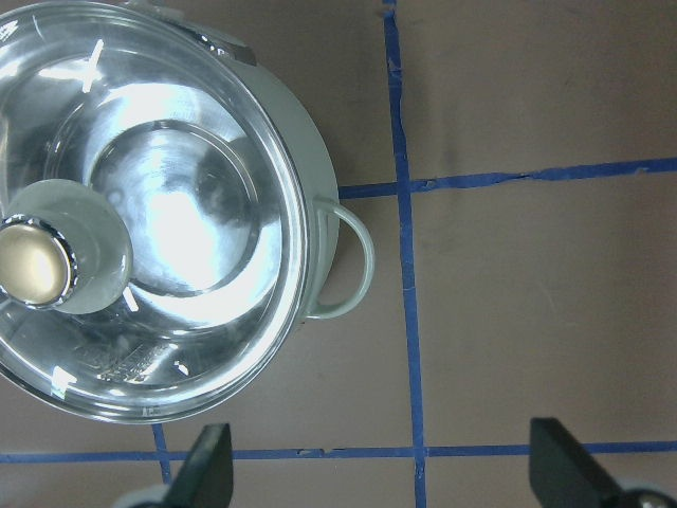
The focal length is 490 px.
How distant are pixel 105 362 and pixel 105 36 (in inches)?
7.94

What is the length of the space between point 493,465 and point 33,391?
1.198ft

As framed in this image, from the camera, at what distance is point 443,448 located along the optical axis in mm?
433

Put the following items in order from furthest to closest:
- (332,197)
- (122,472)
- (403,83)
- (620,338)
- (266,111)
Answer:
1. (122,472)
2. (620,338)
3. (403,83)
4. (332,197)
5. (266,111)

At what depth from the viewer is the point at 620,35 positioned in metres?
0.341

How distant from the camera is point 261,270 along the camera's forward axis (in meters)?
0.357

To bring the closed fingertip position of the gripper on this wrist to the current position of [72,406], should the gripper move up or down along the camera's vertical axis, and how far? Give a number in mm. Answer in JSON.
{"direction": "down", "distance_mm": 39}

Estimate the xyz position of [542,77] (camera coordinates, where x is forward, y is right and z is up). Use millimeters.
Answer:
(353, 143, 125)

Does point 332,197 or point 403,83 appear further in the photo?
point 403,83

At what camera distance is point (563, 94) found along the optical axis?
35.4 centimetres

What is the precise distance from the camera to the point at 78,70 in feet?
0.945

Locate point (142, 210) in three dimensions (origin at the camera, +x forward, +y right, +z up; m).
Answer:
(0.351, -0.145, 0.029)

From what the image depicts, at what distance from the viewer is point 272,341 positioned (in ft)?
0.925

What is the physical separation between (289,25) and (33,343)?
0.929 ft

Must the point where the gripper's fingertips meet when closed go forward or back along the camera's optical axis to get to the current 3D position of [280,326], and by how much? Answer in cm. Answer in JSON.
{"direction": "forward", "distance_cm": 12.1}

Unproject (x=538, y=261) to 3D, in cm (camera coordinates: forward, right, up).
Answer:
(38.5, 15.3, -0.9)

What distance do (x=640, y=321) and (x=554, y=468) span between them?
1.031 ft

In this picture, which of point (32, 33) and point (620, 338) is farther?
point (620, 338)

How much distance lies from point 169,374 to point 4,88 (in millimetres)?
196

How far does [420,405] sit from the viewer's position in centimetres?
42.5

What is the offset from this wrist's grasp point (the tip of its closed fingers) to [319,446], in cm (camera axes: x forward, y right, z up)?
(28.6, -3.4, -11.8)

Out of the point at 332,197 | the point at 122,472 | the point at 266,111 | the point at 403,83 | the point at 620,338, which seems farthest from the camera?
the point at 122,472

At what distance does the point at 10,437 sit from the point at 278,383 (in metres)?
0.288

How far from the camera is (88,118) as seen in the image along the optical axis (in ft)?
1.083

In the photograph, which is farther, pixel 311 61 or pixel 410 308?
pixel 410 308

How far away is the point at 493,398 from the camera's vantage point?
416 mm

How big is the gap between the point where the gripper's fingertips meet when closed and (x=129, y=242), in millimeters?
159
